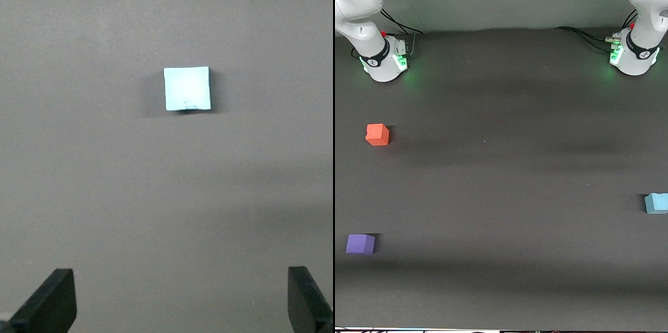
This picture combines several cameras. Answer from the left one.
The blue block seen at (187, 89): how far in front of the fingers, along the direction the hand points?
=> 0.354 meters
In image space from the wrist cam, does the gripper go up or down toward the blue block seen at (187, 89)?
=> up
